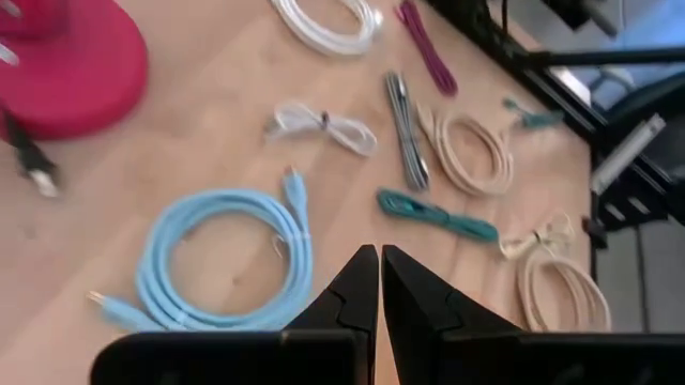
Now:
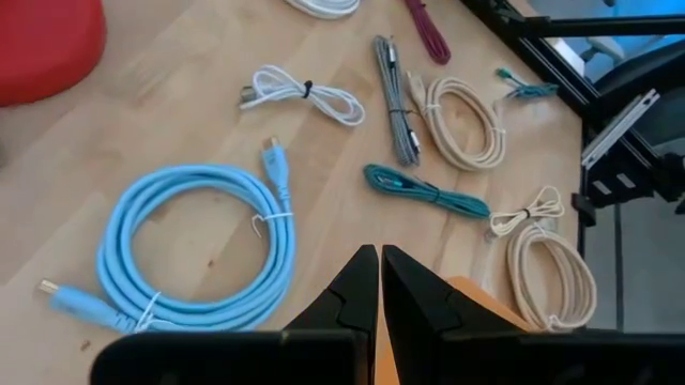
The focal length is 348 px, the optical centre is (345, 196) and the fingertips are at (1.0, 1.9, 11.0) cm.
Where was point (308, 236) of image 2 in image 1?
[325, 257]
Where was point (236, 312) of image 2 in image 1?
[258, 325]
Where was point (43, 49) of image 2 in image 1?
[100, 90]
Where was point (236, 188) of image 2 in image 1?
[259, 211]
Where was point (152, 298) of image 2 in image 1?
[184, 311]
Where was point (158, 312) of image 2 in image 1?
[189, 323]
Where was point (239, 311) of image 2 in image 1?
[261, 325]
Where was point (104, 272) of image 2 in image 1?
[143, 285]
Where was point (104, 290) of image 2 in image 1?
[143, 302]
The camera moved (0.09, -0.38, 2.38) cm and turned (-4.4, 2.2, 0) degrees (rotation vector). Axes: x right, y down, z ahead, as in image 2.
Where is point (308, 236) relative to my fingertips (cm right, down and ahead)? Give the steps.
In image 1: (325, 257)
Lens distortion: small
Without the rotation = (325, 257) rotated by (4.4, -2.2, 0) degrees = (312, 230)
Shift in y = 230 - 236 = -6 px, too small to triangulate
Depth by eye ≈ 30.2 cm
Right of the camera = (x - centre x) * depth / focal length = (308 - 345) * 30.2 / 348 = -3.2 cm
Down from the camera = (y - centre y) * depth / focal length = (236 - 196) * 30.2 / 348 = 3.5 cm
From the fingertips = (right, down, depth) - fingertips = (-3.2, 3.5, 30.2) - (1.0, 1.9, 11.0) = (-4.2, 1.6, 19.2) cm
Is that point where the fingertips would close? no
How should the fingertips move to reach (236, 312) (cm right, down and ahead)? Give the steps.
In image 1: (258, 325)
Lens distortion: small
Without the rotation = (258, 325) rotated by (4.4, -2.2, 0) degrees = (246, 297)
Shift in y = 297 - 312 = -15 px
Pixels from centre = 297 - 196 = 101 px
Depth = (focal length * move down - pixels from centre * move ahead) / shift = (348 * (-0.38) - 101 * 2.38) / (-15) = (-132.24 - 240.38) / (-15) = -372.62 / (-15) = 24.8 cm
Right of the camera ≈ -7.9 cm
Down from the camera ≈ 8.4 cm
From the fingertips = (right, down, depth) - fingertips = (-7.9, 8.4, 24.8) - (1.0, 1.9, 11.0) = (-8.9, 6.5, 13.8) cm
Is that point where the fingertips would close? no
